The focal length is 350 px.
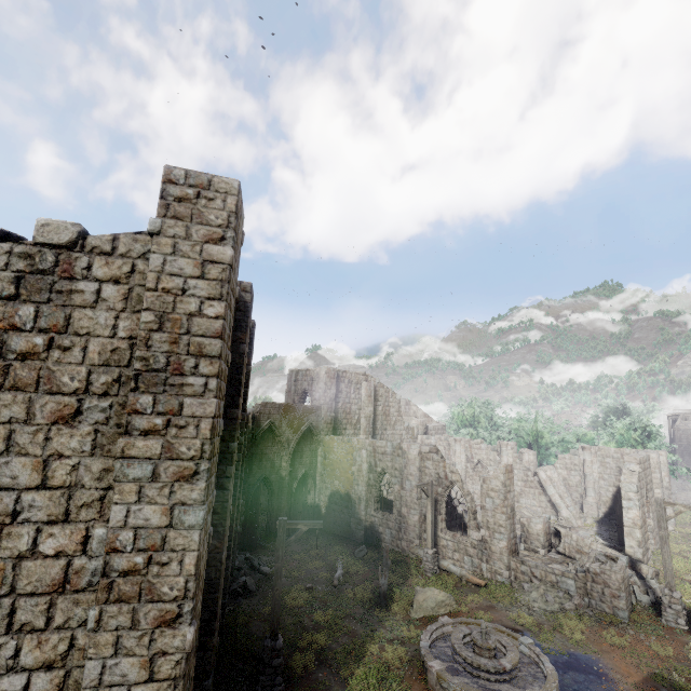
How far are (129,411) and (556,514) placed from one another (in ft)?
111

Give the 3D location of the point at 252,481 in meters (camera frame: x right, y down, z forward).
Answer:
(-6.58, 9.55, 24.34)

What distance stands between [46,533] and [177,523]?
189cm

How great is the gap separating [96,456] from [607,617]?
19544mm

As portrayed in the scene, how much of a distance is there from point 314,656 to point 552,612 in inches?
401

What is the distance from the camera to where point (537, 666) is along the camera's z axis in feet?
36.2

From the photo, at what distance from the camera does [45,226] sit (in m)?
5.75

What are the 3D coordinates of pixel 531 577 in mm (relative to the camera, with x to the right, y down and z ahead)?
(9071, 11280, 16828)

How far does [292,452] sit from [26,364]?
75.6 feet

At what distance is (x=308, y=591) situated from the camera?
16.3 meters

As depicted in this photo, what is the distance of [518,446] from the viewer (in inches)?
1598

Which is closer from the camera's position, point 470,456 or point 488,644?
point 488,644

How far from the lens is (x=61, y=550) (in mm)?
5133

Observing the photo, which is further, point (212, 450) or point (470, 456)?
point (470, 456)

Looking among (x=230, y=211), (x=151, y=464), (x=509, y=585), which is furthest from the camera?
(x=509, y=585)

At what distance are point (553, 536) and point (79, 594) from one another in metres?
25.8

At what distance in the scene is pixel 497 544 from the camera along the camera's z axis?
18047 mm

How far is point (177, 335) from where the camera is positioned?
5723 mm

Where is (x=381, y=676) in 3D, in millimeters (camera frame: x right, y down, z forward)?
(1156, 10573, 11039)

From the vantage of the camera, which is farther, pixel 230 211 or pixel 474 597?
pixel 474 597

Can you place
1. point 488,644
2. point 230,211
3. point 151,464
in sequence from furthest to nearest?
point 488,644 → point 230,211 → point 151,464

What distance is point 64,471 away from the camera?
5309 millimetres

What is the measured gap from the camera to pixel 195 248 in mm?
6008
